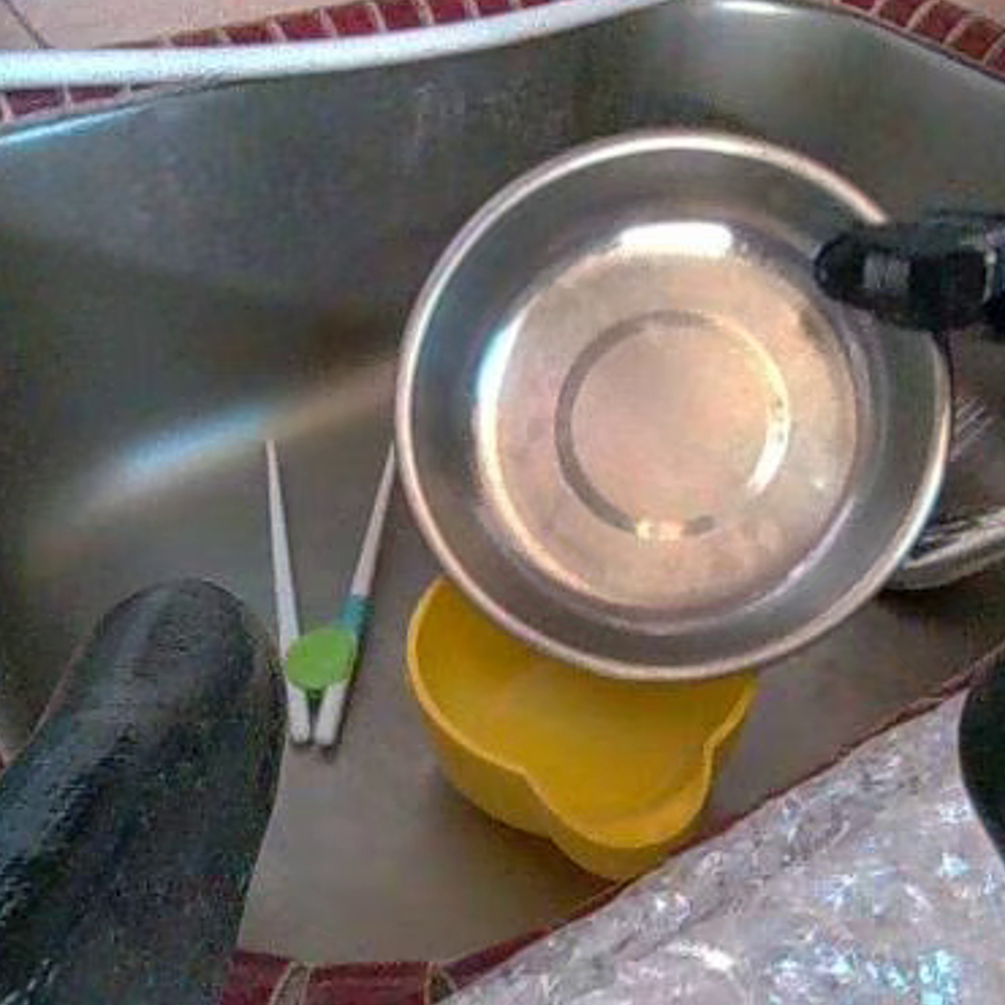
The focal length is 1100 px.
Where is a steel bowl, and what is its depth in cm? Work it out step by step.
Pixel: (672, 457)
Endpoints: (554, 158), (779, 656)
Span in the image = sqrt((779 - 554)^2 + (656 - 158)^2) = 546 px
Physical span: about 16.7 cm
Distance from the camera = focal length * physical span / span in the image = 1100 * 16.7 / 546 = 33.6 cm
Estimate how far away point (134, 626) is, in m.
0.091
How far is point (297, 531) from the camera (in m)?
0.429
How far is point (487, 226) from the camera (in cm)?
33.5
